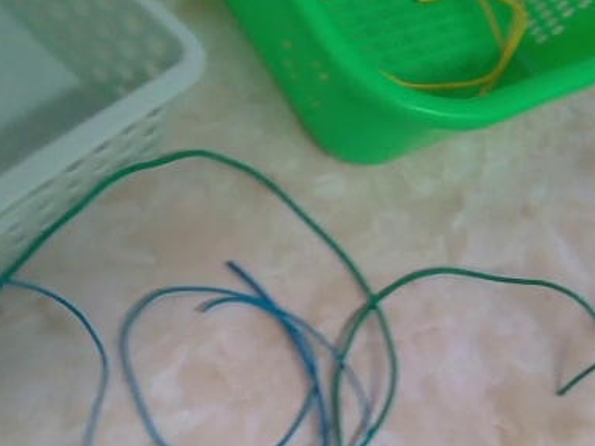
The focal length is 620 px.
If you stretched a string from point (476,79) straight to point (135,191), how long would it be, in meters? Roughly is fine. 0.23 meters
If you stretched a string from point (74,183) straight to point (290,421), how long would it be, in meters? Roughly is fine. 0.14 meters
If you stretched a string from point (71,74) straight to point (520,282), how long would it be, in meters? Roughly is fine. 0.27 meters
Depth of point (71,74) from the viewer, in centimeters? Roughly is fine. 33 centimeters
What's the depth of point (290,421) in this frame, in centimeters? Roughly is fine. 28 centimeters
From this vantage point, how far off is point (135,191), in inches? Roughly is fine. 12 inches
